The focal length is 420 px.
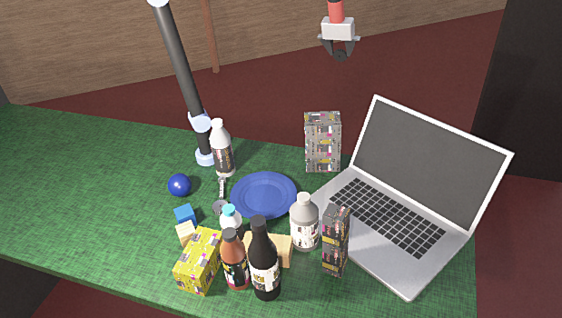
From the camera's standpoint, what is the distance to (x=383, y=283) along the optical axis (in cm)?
93.4

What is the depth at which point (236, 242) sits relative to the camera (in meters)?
0.859

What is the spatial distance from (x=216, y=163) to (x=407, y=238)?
539mm

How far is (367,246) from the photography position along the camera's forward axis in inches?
39.36

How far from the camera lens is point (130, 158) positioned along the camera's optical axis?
51.54 inches

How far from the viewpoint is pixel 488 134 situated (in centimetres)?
235.1

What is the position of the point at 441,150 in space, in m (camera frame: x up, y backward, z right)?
(0.021, -1.025, 0.379)

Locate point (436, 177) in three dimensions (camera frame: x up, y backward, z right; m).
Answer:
(-0.044, -1.042, 0.372)

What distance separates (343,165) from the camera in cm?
122.9

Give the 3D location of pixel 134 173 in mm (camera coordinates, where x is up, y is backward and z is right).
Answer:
(-46, -1252, -448)

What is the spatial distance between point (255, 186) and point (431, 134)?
0.477 metres

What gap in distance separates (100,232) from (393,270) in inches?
29.10

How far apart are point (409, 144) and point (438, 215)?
18.4 cm

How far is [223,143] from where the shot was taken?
3.735 feet

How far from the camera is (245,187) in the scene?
1171 millimetres

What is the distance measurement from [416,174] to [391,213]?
11.6 cm

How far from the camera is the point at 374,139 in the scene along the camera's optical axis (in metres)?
1.143

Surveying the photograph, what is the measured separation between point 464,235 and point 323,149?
0.396 meters
